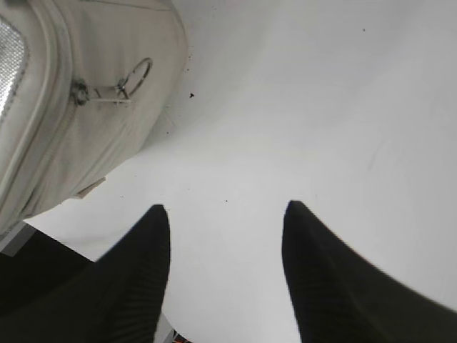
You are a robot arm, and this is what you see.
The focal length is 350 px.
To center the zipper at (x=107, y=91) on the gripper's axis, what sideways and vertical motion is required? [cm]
left 5.7 cm, up 3.1 cm
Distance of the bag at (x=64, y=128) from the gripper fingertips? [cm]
approx 8.6 cm
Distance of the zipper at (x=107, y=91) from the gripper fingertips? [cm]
approx 9.8 cm
